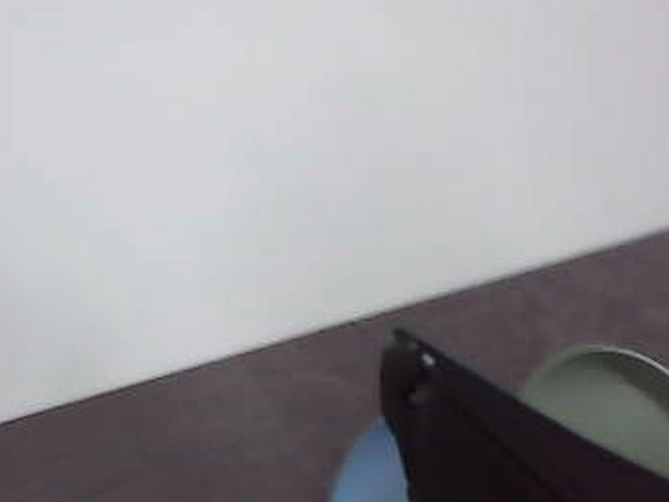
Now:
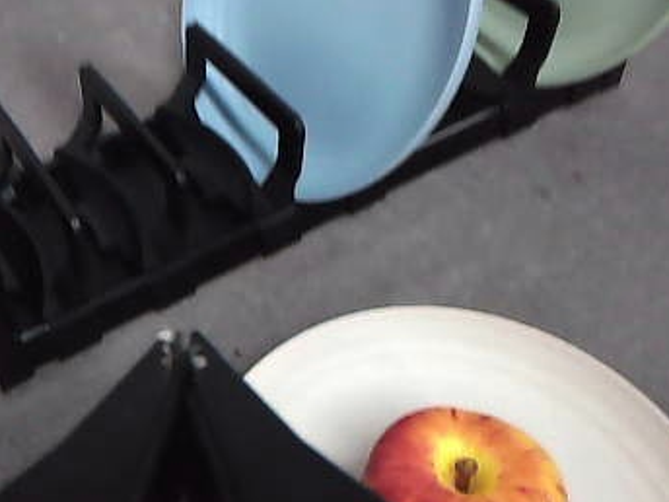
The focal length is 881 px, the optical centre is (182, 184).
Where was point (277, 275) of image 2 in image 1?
out of view
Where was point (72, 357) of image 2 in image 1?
out of view
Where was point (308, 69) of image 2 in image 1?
out of view
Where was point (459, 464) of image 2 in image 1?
out of view
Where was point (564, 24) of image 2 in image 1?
out of view
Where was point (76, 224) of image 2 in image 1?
out of view
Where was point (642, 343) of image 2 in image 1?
out of view
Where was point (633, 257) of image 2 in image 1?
out of view
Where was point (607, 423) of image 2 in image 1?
out of view
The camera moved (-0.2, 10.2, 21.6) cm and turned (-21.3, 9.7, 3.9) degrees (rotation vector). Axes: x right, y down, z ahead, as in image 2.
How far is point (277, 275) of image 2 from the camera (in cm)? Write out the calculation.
In image 1: out of view, so can't triangulate
Depth by eye ≈ 44.9 cm
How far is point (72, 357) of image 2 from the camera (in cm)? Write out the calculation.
In image 1: out of view, so can't triangulate
Depth by eye ≈ 42.2 cm
